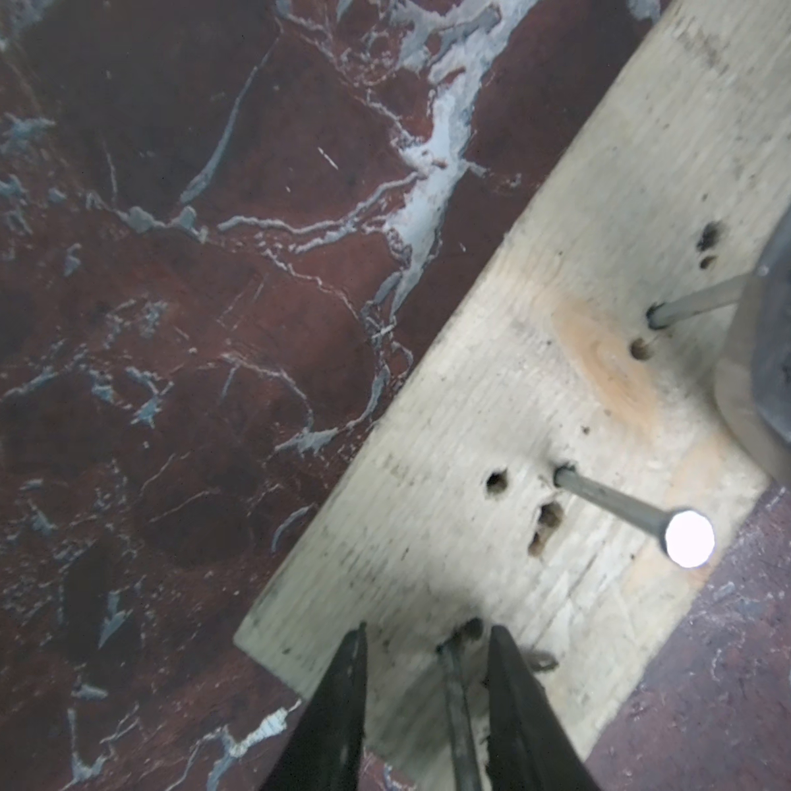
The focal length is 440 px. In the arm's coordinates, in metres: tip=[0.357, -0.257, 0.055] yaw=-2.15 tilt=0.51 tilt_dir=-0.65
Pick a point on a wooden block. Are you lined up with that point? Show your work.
Wooden block: pixel (530, 391)
Spot straight below the gripper: (425, 636)
Gap right in the image ~ 0.024 m
Gap up in the image ~ 0.051 m
Image right, in the arm's axes = (cos(yaw), sin(yaw)) = (cos(-2.15), sin(-2.15)) = (-0.547, -0.837)
Image up, in the arm's axes = (-sin(yaw), cos(yaw)) = (0.837, -0.547)
Move = gap right * image right + gap up * image up = 0.024 * (-0.547, -0.837) + 0.051 * (0.837, -0.547) = (0.030, -0.048) m
New position = tip + move = (0.357, -0.257) + (0.030, -0.048) = (0.387, -0.305) m
Distance to move = sqrt(0.030**2 + (-0.048)**2) = 0.057 m
Lined up (within 0.02 m)? 0.057 >= 0.02, so no
